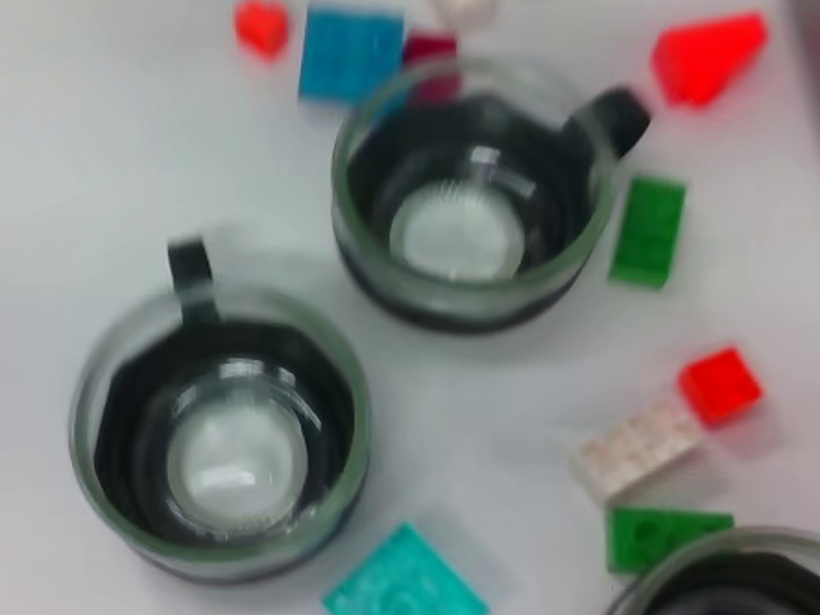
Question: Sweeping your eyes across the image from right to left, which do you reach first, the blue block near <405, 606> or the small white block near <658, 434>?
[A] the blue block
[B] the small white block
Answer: B

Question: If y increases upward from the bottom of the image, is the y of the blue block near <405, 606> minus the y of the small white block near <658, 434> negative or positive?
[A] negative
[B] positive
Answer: A

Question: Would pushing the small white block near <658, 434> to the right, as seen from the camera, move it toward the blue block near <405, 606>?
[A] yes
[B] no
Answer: B

